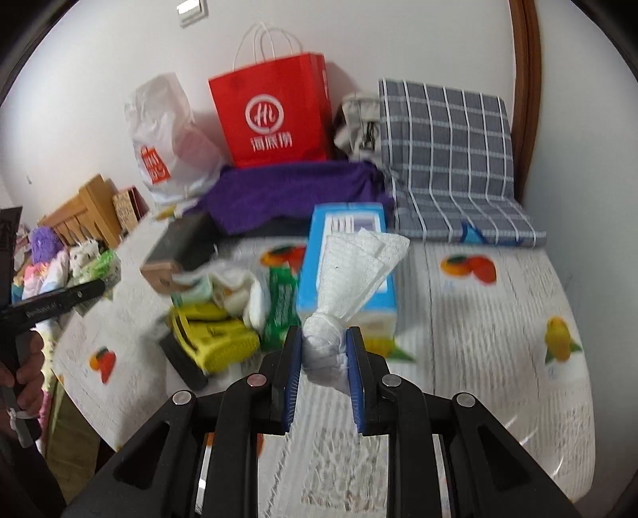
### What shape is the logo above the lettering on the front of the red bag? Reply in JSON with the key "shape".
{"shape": "circle"}

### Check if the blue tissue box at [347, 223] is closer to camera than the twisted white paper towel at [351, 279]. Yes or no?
No.

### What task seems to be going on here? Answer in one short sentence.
A gripper seems to be pulling a white tissue out of a blue and white box.

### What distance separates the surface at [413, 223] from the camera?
322 mm.

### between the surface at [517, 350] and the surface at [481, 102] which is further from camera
The surface at [481, 102].

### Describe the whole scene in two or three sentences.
A black two-jawed gripper holds a bunched white tissue over a cluttered table with a fruit-patterned cover. On the table are a blue and white box, a green packet, a yellow item, a purple cloth, a red paper bag, a white plastic bag and a grey checked cushion-like item. At the left, a hand holds another black device, with soft toys and a wooden piece of furniture behind it.

